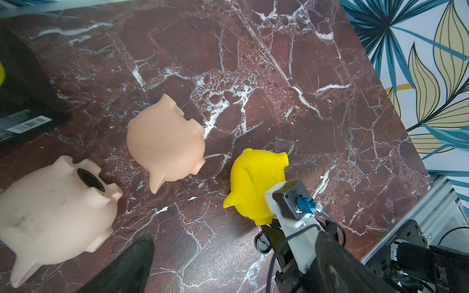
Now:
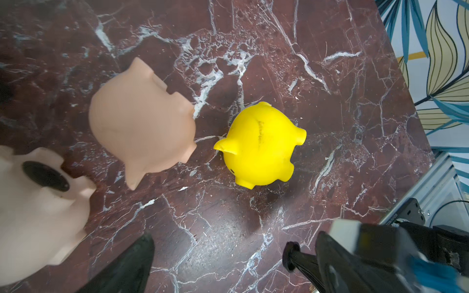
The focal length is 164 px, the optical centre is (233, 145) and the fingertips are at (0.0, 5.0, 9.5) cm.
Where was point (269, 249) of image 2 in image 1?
[267, 260]
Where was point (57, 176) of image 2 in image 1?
[97, 181]
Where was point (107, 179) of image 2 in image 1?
[131, 187]
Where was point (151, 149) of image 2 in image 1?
[168, 163]
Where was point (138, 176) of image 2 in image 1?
[158, 184]
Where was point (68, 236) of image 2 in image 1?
[101, 230]
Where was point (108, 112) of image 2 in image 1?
[141, 133]
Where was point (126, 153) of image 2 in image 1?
[151, 165]
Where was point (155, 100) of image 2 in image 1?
[175, 125]
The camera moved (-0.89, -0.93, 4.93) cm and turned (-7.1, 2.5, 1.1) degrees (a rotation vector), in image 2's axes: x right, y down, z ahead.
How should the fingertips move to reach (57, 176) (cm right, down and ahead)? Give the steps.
In image 1: (97, 181)
Lens distortion: small
With the camera's turn undone = (97, 181) rotated by (7.1, -2.5, -1.1) degrees = (88, 164)
Parallax in x = 88 - 57 = 31 px
Pixels from centre = 88 - 233 = -145 px
Depth = (focal length × move right - pixels from centre × move ahead) / parallax = (164 × (-0.89) - (-145) × 4.93) / 31 = (-145.96 - (-714.85)) / 31 = 568.89 / 31 = 18.4 cm
Right of the camera ≈ -19.8 cm
Down from the camera ≈ 3.2 cm
Offset = (right, down, depth) - fingertips = (-19.8, 3.2, 18.4) - (0.0, 5.0, 9.5) = (-19.8, -1.8, 8.9) cm
Between the fingers? no
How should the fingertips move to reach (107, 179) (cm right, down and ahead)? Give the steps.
In image 1: (131, 187)
Lens distortion: small
With the camera's turn undone = (131, 187) rotated by (7.1, -2.5, -1.1) degrees = (124, 169)
Parallax in x = 124 - 107 = 17 px
Pixels from centre = 124 - 233 = -109 px
Depth = (focal length × move right - pixels from centre × move ahead) / parallax = (164 × (-0.89) - (-109) × 4.93) / 17 = (-145.96 - (-537.37)) / 17 = 391.41 / 17 = 23.0 cm
Right of the camera ≈ -17.8 cm
Down from the camera ≈ 4.4 cm
Offset = (right, down, depth) - fingertips = (-17.8, 4.4, 23.0) - (0.0, 5.0, 9.5) = (-17.8, -0.6, 13.5) cm
Between the fingers? no
